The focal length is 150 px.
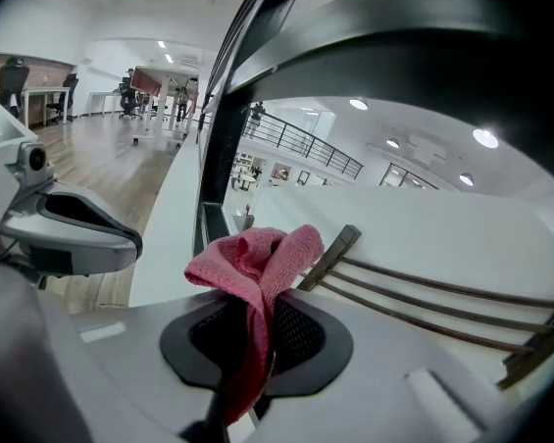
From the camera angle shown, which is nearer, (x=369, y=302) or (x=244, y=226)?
(x=369, y=302)

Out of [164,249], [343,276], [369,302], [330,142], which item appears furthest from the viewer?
[330,142]

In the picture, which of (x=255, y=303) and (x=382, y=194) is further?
(x=382, y=194)

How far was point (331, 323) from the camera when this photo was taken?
0.068 m

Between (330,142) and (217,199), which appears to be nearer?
(217,199)

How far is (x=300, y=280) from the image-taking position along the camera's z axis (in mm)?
1872

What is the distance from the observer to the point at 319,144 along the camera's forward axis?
501.9 cm

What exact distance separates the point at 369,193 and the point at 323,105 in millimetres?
4507

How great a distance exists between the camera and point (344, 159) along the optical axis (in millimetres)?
5857

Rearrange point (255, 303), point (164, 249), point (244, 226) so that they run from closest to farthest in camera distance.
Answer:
point (255, 303)
point (164, 249)
point (244, 226)

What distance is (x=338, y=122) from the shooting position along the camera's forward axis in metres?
4.597

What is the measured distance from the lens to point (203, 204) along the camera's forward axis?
207 mm

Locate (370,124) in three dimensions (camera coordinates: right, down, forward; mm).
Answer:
(3763, -3743, 4746)

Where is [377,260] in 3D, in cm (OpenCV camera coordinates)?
(89.7, 34.9, 119.5)

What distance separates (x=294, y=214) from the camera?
218.1 centimetres

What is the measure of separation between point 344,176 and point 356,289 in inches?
244.68

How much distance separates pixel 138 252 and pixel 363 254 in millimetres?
1565

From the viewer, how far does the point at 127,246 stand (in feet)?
0.509

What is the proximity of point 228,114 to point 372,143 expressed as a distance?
7.896 metres

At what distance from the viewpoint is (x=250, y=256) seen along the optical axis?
9.7 centimetres

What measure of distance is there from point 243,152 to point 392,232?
12.811 ft

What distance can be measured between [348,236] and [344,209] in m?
0.319

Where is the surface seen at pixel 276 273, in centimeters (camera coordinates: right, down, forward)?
(0.0, 3.3, 9.2)
